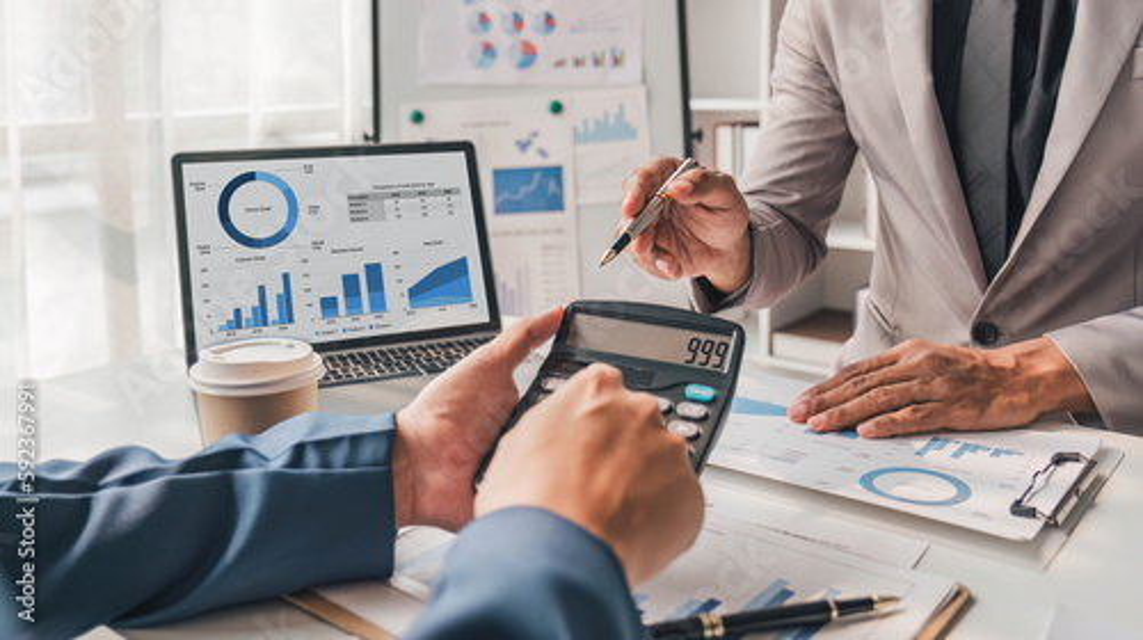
the laptop @ (339, 254) range from camera ... 52.8 inches
the document with charts @ (901, 467) range from camera ... 42.1 inches
the calculator @ (648, 364) range from camera ... 41.1 inches
the pen @ (645, 216) range from camera ... 48.2 inches
the laptop keyboard @ (396, 362) range from camera ... 52.1 inches
the cup lid @ (254, 366) range from camera ... 42.5 inches
direct distance the laptop keyboard @ (396, 362)–the document with charts @ (901, 467) ... 18.6 inches
